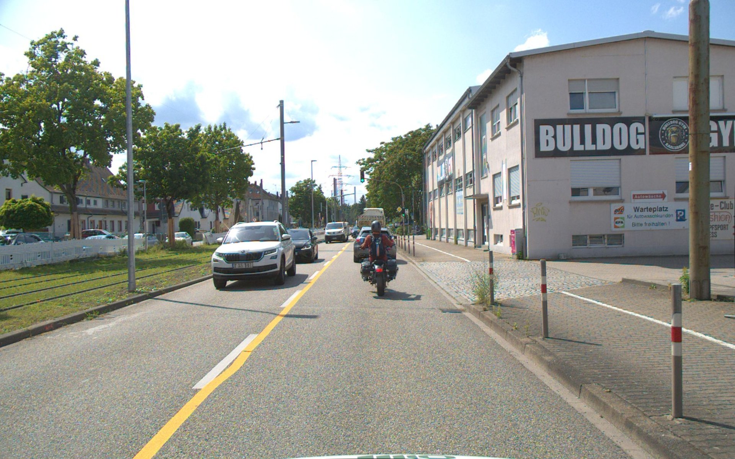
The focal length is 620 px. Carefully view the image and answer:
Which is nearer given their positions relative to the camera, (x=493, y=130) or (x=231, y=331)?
(x=231, y=331)

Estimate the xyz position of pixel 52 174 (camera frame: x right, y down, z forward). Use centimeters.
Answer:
(-1524, -230, 2936)

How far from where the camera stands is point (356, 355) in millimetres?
7389

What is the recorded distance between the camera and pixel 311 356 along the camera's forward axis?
7337 mm

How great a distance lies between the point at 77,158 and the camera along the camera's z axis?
33.4m

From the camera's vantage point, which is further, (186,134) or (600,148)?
(186,134)

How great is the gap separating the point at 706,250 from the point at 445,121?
110 ft

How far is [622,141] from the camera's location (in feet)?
77.2

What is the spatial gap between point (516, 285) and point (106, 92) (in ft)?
90.4

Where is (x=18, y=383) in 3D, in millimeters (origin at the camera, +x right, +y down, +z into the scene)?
(-3739, 1586, 6510)

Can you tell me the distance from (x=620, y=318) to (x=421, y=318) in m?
3.21

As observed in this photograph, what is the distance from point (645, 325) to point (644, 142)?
56.1 feet

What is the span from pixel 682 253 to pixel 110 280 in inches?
818

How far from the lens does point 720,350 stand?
22.3ft

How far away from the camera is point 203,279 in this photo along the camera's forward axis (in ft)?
62.5

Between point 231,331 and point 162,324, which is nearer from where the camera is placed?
point 231,331

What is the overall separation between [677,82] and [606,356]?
2050cm

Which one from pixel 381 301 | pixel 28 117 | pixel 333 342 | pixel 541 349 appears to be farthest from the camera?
pixel 28 117

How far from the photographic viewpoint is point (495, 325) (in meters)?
9.70

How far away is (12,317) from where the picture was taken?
12.0 meters

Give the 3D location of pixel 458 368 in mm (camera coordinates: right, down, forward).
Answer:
(934, 1501, 6823)

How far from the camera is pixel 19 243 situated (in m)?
27.3

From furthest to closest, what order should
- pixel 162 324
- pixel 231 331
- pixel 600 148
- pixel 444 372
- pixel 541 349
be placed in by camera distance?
pixel 600 148 → pixel 162 324 → pixel 231 331 → pixel 541 349 → pixel 444 372
